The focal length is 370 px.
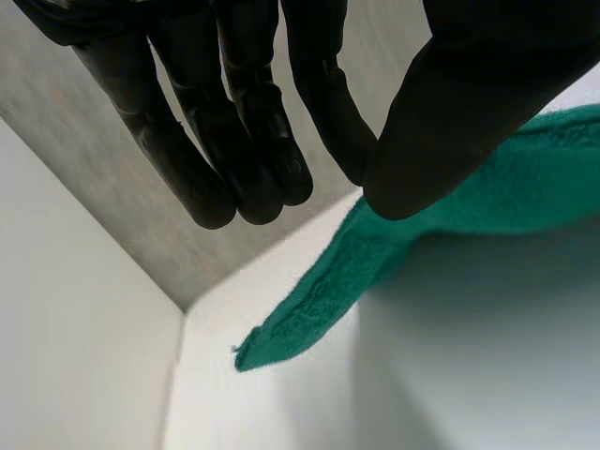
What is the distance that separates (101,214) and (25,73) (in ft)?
0.747

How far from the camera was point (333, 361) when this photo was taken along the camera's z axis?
0.357 meters

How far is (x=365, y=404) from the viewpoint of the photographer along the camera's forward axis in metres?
0.299

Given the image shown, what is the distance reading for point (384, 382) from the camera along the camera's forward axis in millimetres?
305

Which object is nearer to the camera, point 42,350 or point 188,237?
point 42,350

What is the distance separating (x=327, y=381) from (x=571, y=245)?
240 millimetres

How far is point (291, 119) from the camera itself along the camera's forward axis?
24.97 inches

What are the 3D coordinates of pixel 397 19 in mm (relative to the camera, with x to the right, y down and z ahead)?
(164, -353, 616)

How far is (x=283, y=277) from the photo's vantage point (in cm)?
56.4

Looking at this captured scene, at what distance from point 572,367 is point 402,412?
116mm

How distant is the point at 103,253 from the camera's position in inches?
21.99

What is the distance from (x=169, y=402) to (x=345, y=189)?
17.77 inches

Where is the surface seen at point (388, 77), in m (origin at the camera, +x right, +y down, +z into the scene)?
(0.155, -0.267, 0.648)

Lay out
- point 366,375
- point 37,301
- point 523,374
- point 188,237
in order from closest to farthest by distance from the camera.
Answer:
point 523,374 → point 366,375 → point 37,301 → point 188,237

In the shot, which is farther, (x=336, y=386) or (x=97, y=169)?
(x=97, y=169)

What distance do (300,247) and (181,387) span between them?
0.908 ft

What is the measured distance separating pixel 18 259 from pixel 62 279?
2.13 inches

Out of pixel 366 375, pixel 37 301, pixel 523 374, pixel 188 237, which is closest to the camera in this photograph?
pixel 523 374

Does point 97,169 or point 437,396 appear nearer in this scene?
point 437,396

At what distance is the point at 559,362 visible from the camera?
23.9 cm

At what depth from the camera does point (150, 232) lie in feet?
2.096

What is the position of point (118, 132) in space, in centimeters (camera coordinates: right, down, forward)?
(-28.9, -15.2, 58.0)

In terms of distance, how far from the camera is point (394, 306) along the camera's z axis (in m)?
0.367
